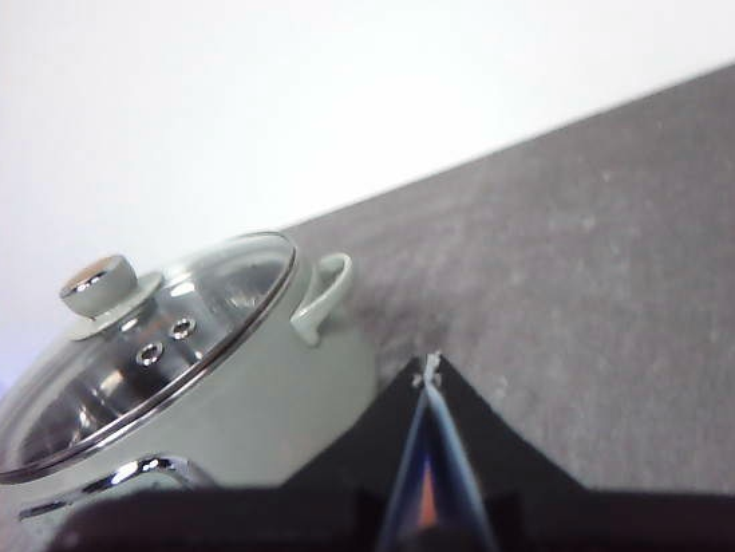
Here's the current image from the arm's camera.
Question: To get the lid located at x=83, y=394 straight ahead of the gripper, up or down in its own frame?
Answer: down

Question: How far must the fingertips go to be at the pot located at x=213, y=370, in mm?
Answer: 232

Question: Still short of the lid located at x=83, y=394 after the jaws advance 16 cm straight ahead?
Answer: yes

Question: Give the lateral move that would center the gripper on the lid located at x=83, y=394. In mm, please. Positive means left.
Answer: +263

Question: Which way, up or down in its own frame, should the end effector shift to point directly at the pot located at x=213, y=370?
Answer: down

